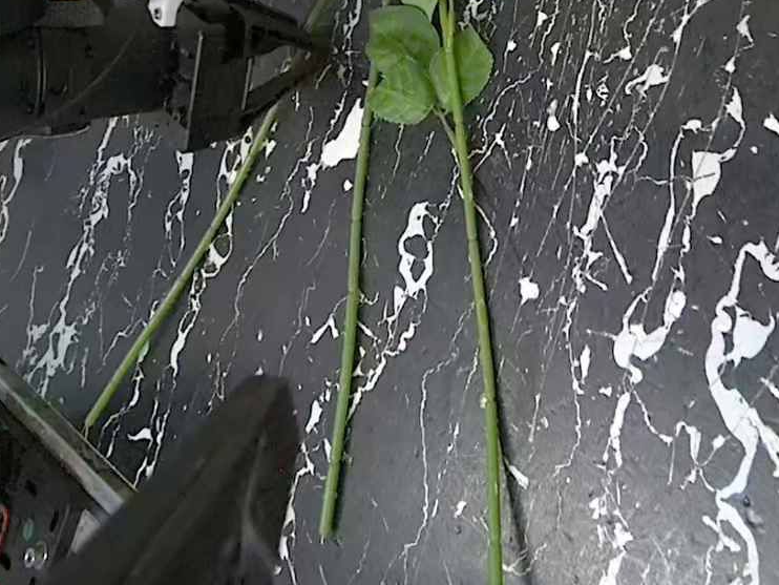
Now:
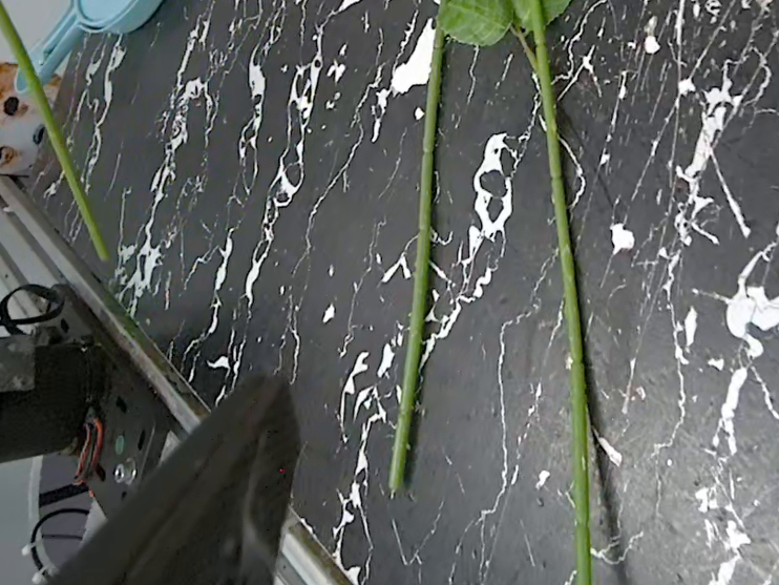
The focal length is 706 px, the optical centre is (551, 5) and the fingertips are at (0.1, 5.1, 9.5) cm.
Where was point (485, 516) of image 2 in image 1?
[408, 549]
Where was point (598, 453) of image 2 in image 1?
[509, 479]
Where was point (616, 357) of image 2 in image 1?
[524, 393]
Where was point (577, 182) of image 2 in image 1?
[491, 242]
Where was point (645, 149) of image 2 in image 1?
[547, 212]
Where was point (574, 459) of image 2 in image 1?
[488, 487]
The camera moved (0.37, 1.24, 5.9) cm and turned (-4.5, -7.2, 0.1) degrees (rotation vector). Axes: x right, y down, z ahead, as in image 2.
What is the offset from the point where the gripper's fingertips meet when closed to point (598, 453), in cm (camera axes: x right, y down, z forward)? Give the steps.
Match in image 1: (509, 479)
Lens distortion: small, but non-square pixels can throw off triangulation
Depth by eye ~ 26.8 cm
Right of the camera ~ 1.8 cm
Down from the camera ~ 15.9 cm
From the fingertips = (right, down, depth) - fingertips = (1.8, 15.9, 26.8) - (0.1, 5.1, 9.5) = (1.7, 10.8, 17.3) cm
Between the fingers? no
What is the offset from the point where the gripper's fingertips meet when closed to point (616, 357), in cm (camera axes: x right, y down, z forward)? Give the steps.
Match in image 1: (524, 393)
Lens distortion: small, but non-square pixels can throw off triangulation
Depth by eye ~ 27.3 cm
Right of the camera ~ 2.6 cm
Down from the camera ~ 12.7 cm
From the fingertips = (right, down, depth) - fingertips = (2.6, 12.7, 27.3) - (0.1, 5.1, 9.5) = (2.5, 7.6, 17.8) cm
Between the fingers? no
